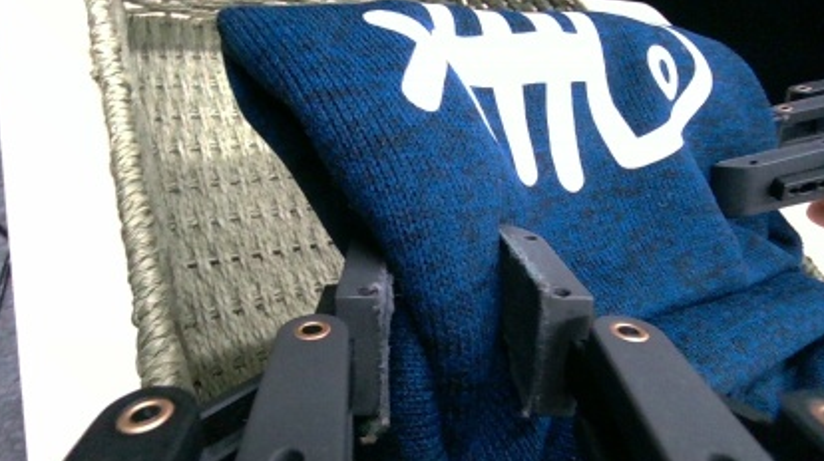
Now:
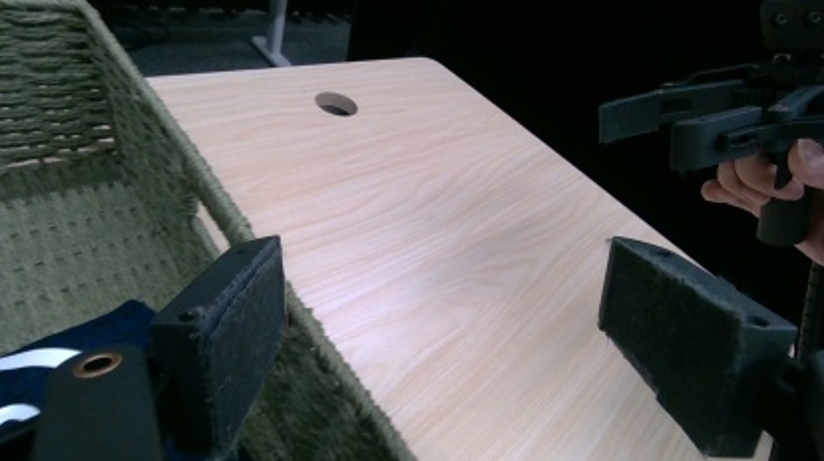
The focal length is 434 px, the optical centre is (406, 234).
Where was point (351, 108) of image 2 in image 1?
hidden
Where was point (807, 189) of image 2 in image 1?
out of view
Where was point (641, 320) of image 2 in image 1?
on the gripper
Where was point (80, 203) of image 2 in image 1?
hidden
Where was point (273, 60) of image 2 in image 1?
out of view
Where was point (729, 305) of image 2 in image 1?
on the gripper
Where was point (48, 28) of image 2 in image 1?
out of view
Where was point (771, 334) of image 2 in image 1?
on the gripper
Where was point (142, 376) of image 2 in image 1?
on the gripper
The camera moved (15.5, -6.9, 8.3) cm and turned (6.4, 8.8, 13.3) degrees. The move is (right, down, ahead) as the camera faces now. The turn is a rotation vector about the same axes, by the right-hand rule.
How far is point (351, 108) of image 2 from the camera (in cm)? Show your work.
Same point in image 1: hidden, so can't triangulate
Depth ≈ 51.7 cm
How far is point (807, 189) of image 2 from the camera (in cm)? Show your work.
Same point in image 1: out of view, so can't triangulate
Depth ≈ 25.6 cm
